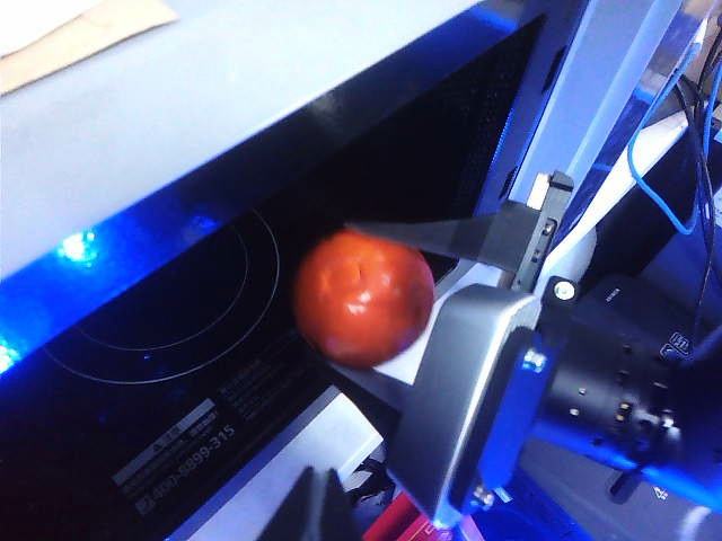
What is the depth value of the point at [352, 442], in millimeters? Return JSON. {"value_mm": 312}
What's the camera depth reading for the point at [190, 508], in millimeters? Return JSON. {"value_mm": 253}
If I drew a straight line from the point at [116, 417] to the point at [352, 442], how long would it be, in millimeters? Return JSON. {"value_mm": 132}
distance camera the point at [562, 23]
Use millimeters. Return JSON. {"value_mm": 221}
